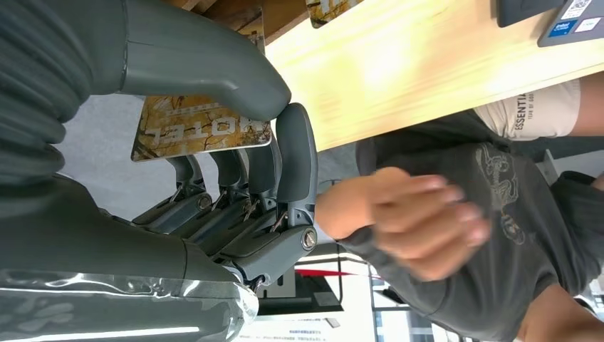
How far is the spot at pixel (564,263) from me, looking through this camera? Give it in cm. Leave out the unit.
59.4
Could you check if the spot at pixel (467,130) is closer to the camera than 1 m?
Yes.
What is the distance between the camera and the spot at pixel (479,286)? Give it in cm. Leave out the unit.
51.2
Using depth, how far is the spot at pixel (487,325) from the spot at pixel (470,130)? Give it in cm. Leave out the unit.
36.0
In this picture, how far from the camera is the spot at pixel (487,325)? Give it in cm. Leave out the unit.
51.5
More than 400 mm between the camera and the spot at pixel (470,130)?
Yes.
